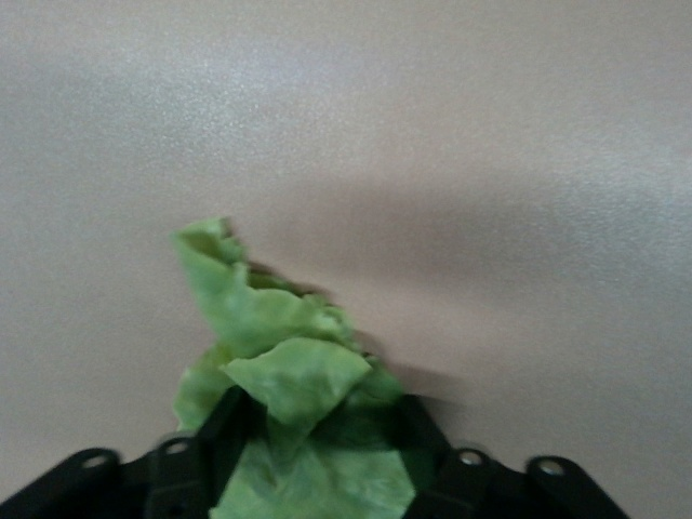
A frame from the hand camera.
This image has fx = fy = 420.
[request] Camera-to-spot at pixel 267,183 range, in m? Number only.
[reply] 0.136
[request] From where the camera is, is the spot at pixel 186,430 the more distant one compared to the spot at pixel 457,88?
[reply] yes
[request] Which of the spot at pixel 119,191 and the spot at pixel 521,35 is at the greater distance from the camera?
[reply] spot at pixel 119,191
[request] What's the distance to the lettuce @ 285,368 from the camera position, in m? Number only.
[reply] 0.128
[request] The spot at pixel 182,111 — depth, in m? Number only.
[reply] 0.134
